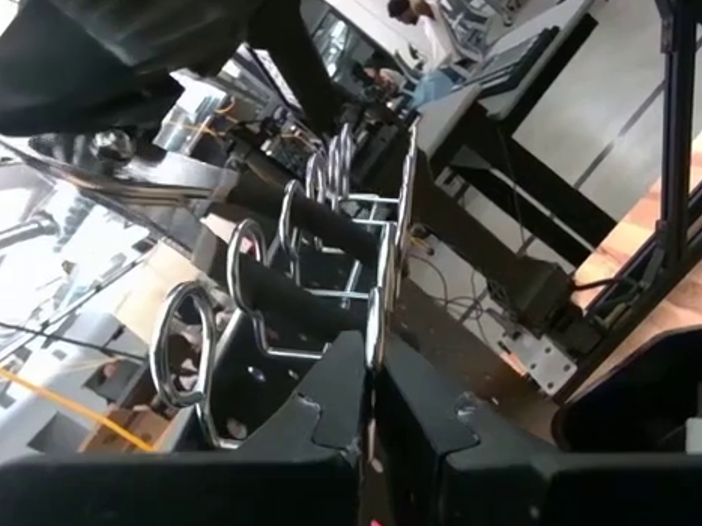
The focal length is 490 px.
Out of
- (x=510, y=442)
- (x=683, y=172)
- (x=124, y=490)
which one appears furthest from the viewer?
(x=683, y=172)

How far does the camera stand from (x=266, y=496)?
34 millimetres

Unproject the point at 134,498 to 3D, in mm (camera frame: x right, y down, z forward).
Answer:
(-16, 17, 34)

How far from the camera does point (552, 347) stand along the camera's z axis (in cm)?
61.5

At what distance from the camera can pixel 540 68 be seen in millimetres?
1116

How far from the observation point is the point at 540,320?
24.19 inches

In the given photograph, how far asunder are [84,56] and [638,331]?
66.1cm

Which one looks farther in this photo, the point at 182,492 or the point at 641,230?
the point at 641,230

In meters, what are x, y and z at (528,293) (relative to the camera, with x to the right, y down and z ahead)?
(0.218, 0.038, 0.609)

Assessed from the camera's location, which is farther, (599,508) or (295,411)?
(295,411)

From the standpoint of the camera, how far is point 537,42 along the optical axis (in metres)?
1.147

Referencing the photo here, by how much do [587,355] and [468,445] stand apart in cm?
63.8

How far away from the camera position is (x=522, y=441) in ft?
0.201

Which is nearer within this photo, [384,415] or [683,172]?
[384,415]

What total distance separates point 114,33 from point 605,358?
25.26 inches

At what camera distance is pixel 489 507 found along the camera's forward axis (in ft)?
0.163

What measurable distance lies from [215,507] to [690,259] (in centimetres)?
71.4

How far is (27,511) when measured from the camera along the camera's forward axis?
3.4cm

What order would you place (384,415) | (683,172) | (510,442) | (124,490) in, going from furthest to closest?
(683,172), (384,415), (510,442), (124,490)

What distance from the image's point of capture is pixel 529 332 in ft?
2.031

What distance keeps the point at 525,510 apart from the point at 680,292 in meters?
0.678

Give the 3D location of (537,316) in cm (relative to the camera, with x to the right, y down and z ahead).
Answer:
(23.0, 6.6, 61.1)
